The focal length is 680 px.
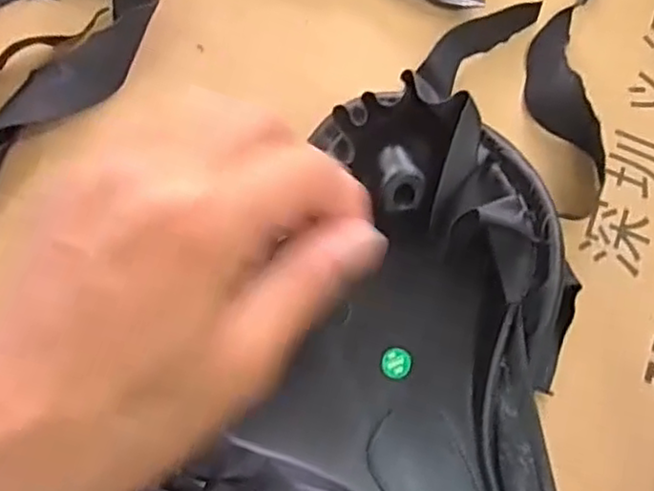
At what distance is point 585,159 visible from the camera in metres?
0.31

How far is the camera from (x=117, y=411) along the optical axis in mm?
157

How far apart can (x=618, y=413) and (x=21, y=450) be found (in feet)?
0.72

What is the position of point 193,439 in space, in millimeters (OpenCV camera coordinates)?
(-31, 45, 175)

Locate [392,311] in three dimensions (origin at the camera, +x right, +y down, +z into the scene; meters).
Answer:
(0.025, 0.023, 0.254)

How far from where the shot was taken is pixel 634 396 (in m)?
0.28

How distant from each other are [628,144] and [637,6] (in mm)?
78

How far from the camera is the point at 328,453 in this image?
0.24 meters

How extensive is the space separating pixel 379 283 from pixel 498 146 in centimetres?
7.0

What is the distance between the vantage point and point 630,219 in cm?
30.2

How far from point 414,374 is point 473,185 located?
2.82 inches

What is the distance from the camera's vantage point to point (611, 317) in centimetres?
29.2

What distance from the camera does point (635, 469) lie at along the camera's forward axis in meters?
0.28

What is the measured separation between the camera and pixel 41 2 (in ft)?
1.08

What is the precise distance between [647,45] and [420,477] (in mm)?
230

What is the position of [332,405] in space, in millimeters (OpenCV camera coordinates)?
(3, 53, 249)

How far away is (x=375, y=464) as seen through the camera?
0.25 meters
